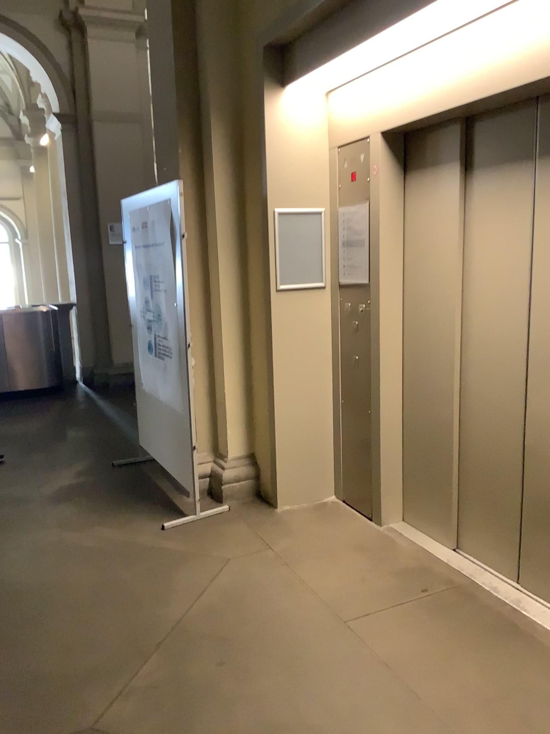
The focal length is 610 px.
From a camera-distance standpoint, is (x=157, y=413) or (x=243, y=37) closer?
(x=243, y=37)

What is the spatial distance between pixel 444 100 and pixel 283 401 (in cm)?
182

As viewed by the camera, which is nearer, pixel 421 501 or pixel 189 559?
pixel 189 559

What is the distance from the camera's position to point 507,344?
2686 mm

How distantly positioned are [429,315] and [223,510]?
1.70 m

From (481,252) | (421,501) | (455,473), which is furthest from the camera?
(421,501)

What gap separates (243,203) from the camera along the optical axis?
3701 mm

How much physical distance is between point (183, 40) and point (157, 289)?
1.47 metres

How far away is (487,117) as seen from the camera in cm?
263

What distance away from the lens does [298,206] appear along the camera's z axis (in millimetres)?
3486

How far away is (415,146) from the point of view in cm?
302

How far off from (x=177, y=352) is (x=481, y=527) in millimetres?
2031

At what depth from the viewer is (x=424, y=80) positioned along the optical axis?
2.72m

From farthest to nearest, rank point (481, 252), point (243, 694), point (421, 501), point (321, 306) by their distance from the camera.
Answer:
point (321, 306) → point (421, 501) → point (481, 252) → point (243, 694)

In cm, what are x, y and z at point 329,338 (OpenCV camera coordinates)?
(32, -16, 369)

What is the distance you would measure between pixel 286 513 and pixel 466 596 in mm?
1249

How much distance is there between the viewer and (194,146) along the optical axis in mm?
3721

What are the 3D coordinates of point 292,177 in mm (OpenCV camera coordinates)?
(90, -1054, 3439)

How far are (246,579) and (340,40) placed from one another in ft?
8.34

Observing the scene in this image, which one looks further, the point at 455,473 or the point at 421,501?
the point at 421,501

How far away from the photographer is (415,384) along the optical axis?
3.27 m

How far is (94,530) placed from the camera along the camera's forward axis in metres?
3.47

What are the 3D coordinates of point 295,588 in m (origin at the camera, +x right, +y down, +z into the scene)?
(0.09, 1.03, 2.82)
